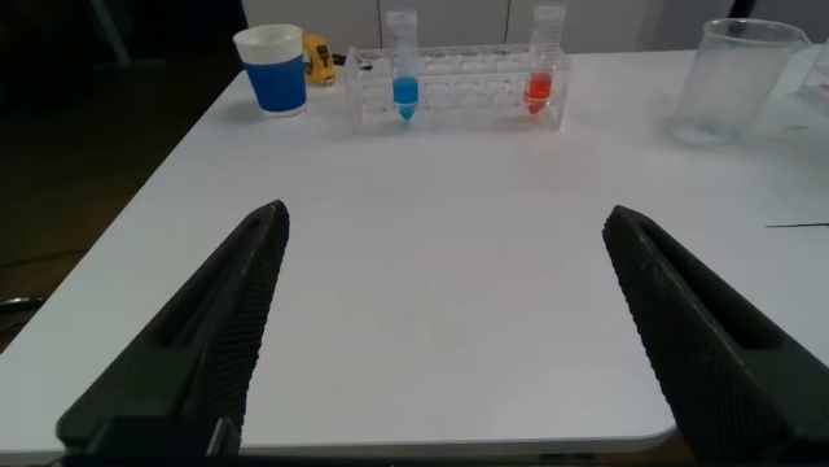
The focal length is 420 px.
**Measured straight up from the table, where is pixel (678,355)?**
About 14.8 cm.

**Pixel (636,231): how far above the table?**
About 15.5 cm.

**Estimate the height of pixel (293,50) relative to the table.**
About 7.5 cm.

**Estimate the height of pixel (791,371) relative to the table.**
About 16.0 cm.

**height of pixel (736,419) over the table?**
About 15.3 cm.

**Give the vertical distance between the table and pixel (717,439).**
About 14.6 cm.

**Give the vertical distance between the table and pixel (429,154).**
About 0.0 cm.

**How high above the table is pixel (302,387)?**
About 0.0 cm.

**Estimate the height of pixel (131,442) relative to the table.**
About 16.4 cm.

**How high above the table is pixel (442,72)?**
About 6.1 cm.

